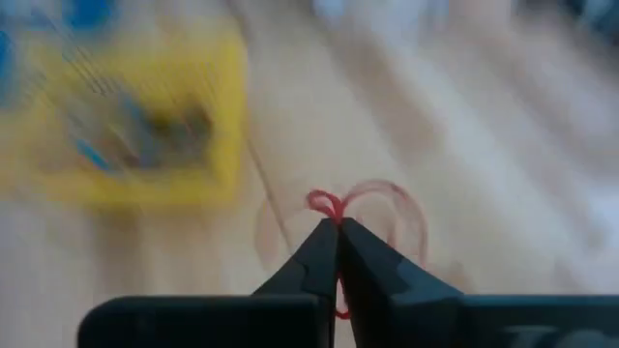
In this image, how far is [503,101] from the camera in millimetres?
215

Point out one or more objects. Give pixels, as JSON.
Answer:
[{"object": "red rubber band", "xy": [333, 205]}]

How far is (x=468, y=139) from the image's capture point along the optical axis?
0.21 meters

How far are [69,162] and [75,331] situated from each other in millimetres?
114

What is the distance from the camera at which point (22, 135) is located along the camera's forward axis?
237mm

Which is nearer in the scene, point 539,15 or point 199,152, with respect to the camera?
point 199,152

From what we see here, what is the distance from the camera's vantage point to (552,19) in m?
0.24

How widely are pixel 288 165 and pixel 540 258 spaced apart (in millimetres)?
157

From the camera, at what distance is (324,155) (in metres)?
0.21

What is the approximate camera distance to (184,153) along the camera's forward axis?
217mm

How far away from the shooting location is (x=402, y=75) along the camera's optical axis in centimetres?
23.2

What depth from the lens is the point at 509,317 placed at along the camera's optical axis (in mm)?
35

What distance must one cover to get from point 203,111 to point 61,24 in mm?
194

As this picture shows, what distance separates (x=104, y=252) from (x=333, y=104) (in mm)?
181

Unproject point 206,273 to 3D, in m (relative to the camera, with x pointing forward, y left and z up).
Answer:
(0.187, 0.063, -0.057)

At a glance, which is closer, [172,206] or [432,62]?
[172,206]

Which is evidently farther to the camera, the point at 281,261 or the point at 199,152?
the point at 199,152

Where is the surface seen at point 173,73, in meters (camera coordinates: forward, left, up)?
(0.226, 0.100, 0.075)
